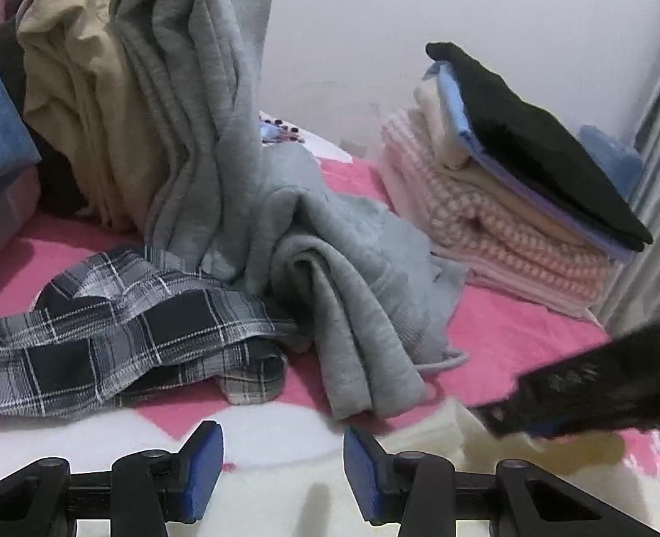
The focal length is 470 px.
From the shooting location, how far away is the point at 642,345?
13.7 cm

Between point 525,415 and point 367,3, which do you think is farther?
point 367,3

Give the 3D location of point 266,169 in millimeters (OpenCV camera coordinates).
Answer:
(-34, -55, 255)

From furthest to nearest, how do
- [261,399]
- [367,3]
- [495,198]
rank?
1. [367,3]
2. [495,198]
3. [261,399]

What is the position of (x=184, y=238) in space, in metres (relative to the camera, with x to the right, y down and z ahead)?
(-0.085, -0.019, 0.269)

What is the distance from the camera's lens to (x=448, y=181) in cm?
41.9

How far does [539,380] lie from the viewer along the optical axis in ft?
0.591

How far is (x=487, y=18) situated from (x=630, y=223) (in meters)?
1.069

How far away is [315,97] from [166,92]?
3.847 feet

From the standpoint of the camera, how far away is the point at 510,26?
121.7 centimetres

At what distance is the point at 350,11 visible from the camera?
1.204m

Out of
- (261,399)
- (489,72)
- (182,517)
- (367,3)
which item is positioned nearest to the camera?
(182,517)

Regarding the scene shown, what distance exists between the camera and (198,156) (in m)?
0.245

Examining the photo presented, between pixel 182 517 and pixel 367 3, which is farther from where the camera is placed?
pixel 367 3

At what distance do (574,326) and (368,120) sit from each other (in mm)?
1056

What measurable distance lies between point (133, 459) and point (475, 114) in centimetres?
37.1

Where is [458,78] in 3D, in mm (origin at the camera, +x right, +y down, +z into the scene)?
(133, -196, 443)

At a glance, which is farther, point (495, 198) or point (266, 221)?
point (495, 198)

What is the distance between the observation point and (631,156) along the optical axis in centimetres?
124.6

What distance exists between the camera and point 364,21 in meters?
1.220

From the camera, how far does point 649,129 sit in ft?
4.127

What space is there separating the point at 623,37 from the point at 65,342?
67.07 inches

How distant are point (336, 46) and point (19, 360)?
1292mm
